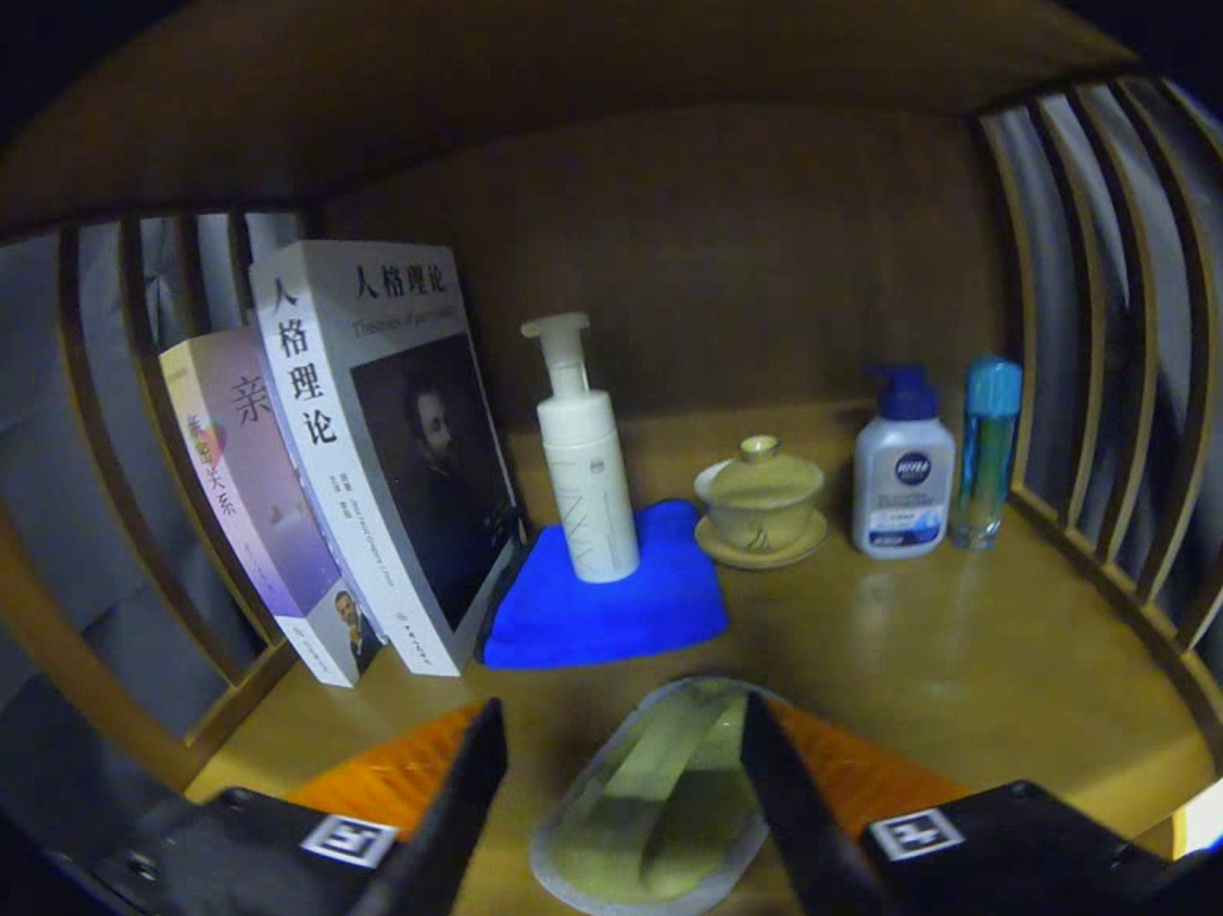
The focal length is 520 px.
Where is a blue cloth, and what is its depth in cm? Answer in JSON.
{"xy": [571, 624], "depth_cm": 27.0}
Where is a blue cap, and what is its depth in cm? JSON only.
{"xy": [991, 376], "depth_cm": 23.6}
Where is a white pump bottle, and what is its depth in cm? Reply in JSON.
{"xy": [577, 419], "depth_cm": 27.3}
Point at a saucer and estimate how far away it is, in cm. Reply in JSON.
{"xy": [724, 553], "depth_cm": 31.9}
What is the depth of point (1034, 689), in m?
0.18
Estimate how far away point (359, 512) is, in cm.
21.7
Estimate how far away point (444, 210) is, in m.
0.31
